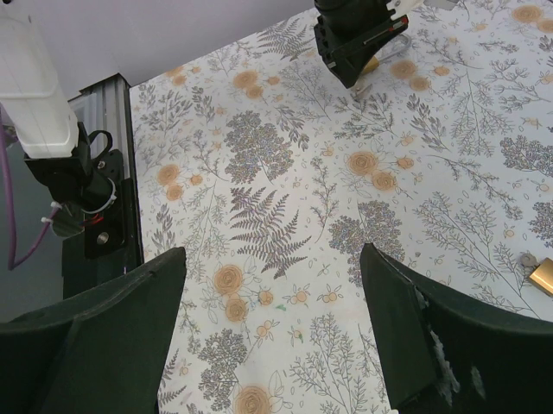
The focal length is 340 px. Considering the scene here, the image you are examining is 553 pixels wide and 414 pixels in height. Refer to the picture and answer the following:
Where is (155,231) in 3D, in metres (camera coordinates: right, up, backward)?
(-0.179, -0.031, -0.500)

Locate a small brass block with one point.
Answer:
(543, 276)

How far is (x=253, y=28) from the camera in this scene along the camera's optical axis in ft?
2.304

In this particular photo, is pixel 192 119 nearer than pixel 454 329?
No

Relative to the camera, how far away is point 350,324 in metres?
0.373

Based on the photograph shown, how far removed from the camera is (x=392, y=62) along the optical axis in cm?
53.4

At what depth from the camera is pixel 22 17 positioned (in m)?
0.303

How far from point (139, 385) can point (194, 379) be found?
0.326m

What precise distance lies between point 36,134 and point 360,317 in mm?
431

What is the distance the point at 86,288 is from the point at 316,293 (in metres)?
0.332

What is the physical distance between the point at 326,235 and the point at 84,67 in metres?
0.602

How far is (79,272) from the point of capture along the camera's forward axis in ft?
1.643

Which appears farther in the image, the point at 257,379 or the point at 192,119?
the point at 192,119

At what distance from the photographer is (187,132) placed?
0.579 m

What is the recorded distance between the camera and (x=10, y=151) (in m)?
0.689

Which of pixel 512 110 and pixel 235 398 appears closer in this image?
pixel 235 398

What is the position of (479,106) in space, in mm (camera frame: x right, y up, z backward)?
(276, 142, -457)

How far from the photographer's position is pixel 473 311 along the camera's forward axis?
0.078 metres
